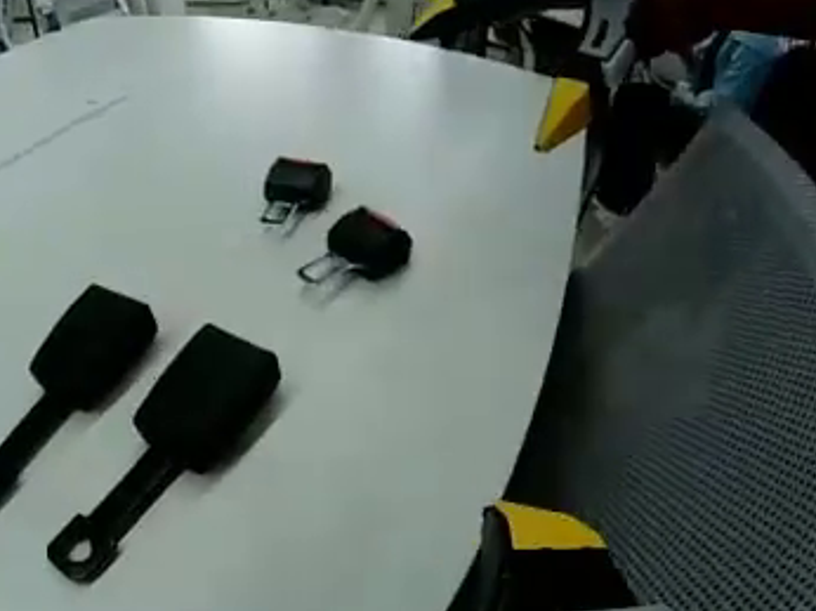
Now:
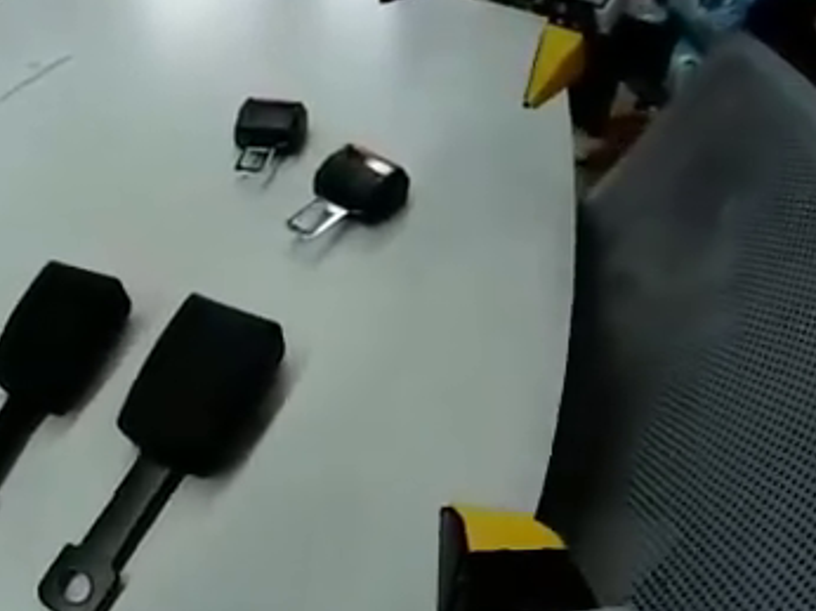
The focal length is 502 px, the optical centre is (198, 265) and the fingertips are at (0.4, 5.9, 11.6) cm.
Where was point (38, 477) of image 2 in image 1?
[62, 459]
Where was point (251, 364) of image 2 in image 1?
[250, 385]
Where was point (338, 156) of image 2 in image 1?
[350, 217]
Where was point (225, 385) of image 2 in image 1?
[226, 401]
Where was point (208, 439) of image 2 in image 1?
[208, 443]
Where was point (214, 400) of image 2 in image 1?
[216, 412]
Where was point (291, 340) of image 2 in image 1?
[286, 370]
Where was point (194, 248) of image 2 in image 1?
[216, 284]
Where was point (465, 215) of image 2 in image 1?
[462, 276]
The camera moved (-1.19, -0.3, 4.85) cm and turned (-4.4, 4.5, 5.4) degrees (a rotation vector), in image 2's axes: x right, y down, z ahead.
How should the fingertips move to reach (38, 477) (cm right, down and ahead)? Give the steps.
Same point in image 1: (62, 459)
Lens distortion: significant, but it mostly cancels in the depth
Without the rotation = (62, 459) rotated by (4.4, -4.5, -5.4) degrees = (40, 433)
Disparity in y = 433 - 477 = -44 px
Pixels from centre = 433 - 265 = 168 px
Depth = (focal length * move down - pixels from centre * move ahead) / disparity = (502 * (-0.3) - 168 * 4.85) / (-44) = (-150.6 - 814.8) / (-44) = -965.4 / (-44) = 21.9 cm
Right of the camera: about -7.8 cm
Down from the camera: about 10.3 cm
Offset = (right, down, depth) - fingertips = (-7.8, 10.3, 21.9) - (0.4, 5.9, 11.6) = (-8.2, 4.4, 10.3) cm
Between the fingers? no
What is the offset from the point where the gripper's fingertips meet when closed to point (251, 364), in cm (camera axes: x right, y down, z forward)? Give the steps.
Same point in image 1: (250, 385)
Lens distortion: small
Without the rotation = (250, 385) rotated by (4.4, -4.5, -5.4) degrees = (219, 341)
Disparity in x = 219 - 251 = -32 px
Pixels from centre = 219 - 198 = 21 px
Depth = (focal length * move right - pixels from centre * move ahead) / disparity = (502 * (-1.19) - 21 * 4.85) / (-32) = (-597.38 - 101.85) / (-32) = -699.23 / (-32) = 21.9 cm
Right of the camera = (x - centre x) * depth / focal length = (251 - 198) * 21.9 / 502 = 2.3 cm
Down from the camera = (y - centre y) * depth / focal length = (364 - 265) * 21.9 / 502 = 4.3 cm
Offset = (right, down, depth) - fingertips = (2.3, 4.3, 21.9) - (0.4, 5.9, 11.6) = (1.9, -1.6, 10.3) cm
Between the fingers? no
